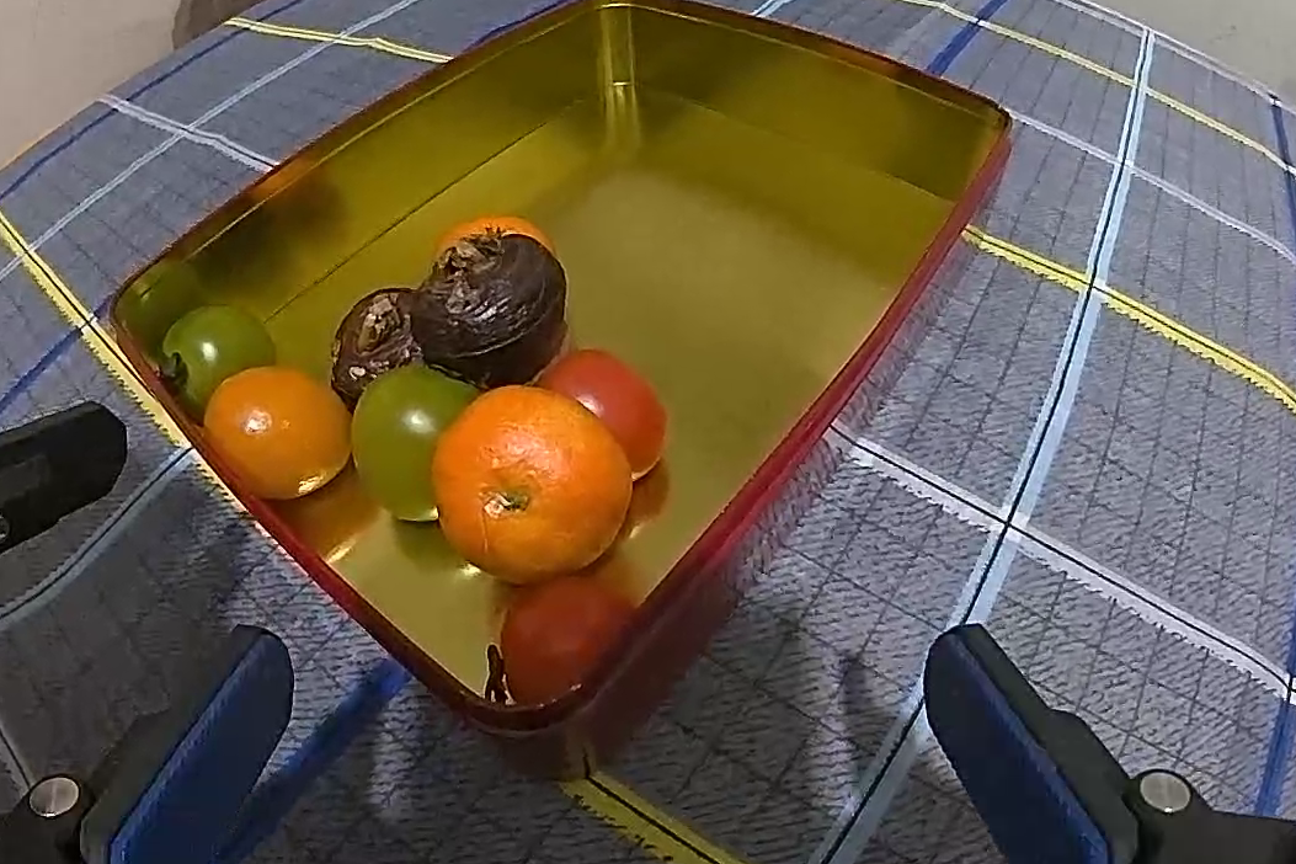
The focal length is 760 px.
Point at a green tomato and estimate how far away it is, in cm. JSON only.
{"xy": [411, 438], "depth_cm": 16.7}
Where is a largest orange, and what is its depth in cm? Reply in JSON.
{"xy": [534, 481], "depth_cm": 14.1}
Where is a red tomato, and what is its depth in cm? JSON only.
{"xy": [565, 635], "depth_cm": 13.9}
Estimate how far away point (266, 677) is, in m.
0.094
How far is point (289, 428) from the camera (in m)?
0.175
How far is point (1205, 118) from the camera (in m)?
0.303
